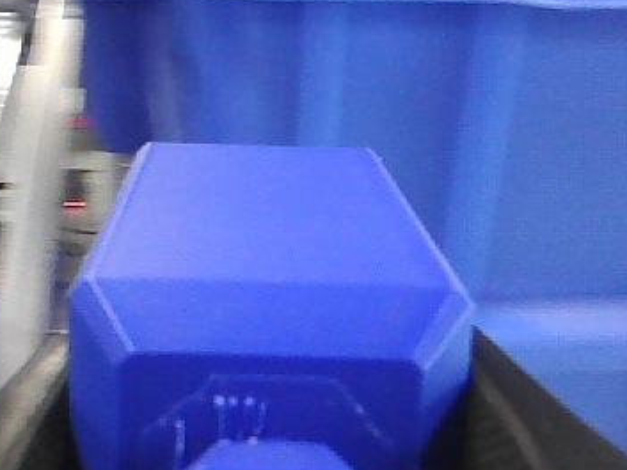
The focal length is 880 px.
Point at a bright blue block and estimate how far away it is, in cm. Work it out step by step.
Location: (263, 293)
Endpoints: (70, 379), (464, 379)
Span in pixels = 464 - 70 = 394 px
Actual span ≈ 4.2 cm
Distance = focal length · actual span / span in pixels = 880 · 4.2 / 394 = 9.4 cm
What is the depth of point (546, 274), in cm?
38.7
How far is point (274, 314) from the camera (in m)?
0.089
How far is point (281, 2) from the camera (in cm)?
30.9
